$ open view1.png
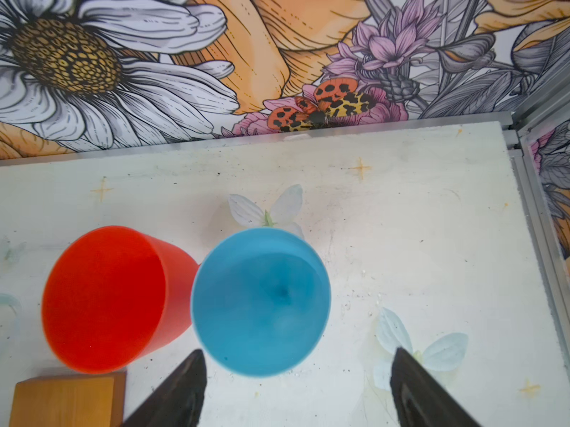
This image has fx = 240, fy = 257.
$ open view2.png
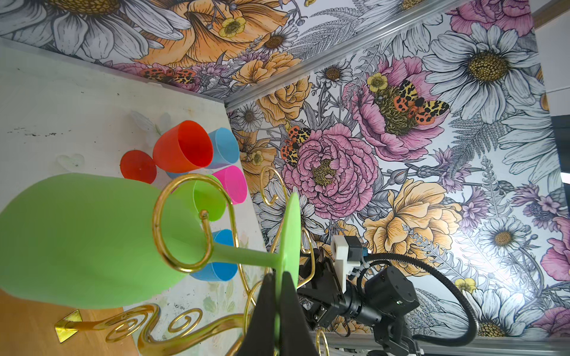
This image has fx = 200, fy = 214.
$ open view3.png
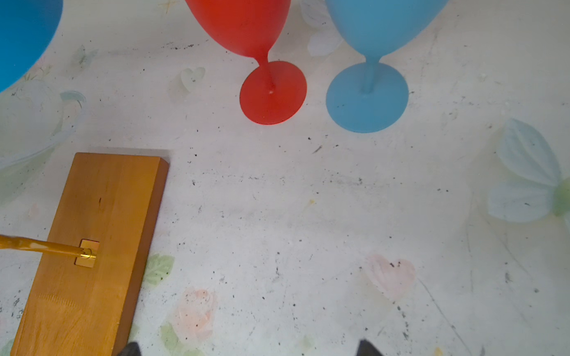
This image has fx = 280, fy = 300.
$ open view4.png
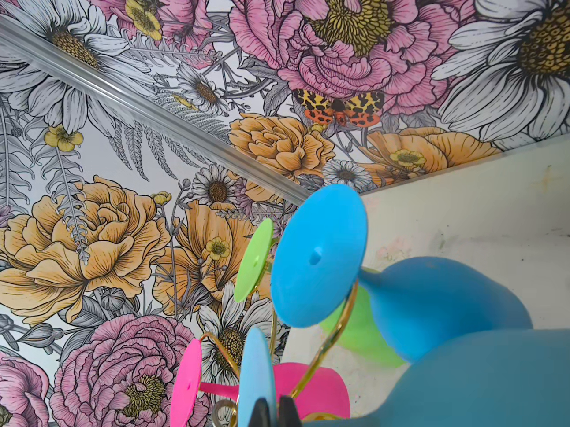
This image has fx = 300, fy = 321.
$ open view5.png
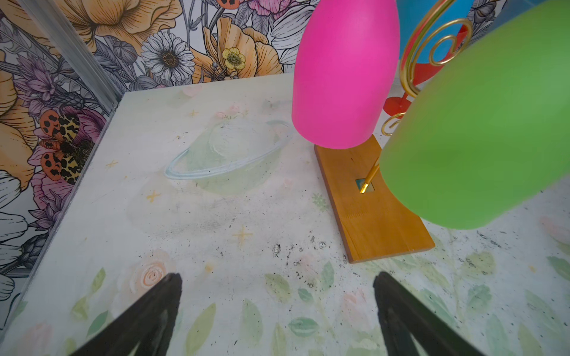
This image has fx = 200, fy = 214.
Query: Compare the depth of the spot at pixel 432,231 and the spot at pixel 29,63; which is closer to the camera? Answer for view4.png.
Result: The spot at pixel 432,231, it seems.
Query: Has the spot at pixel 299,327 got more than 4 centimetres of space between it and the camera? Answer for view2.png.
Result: yes
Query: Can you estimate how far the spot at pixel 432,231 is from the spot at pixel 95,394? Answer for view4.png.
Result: Somewhere around 77.2 centimetres.
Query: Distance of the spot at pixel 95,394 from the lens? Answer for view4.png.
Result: Maybe 61.6 centimetres.
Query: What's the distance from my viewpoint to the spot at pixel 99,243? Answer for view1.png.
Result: It's roughly 16.9 centimetres from the lens.
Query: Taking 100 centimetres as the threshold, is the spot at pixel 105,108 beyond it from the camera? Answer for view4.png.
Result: no
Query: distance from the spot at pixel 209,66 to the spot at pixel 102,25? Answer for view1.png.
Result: I get 9.0 centimetres.
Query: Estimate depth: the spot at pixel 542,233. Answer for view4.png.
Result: The camera is 38.0 centimetres from the spot at pixel 542,233.
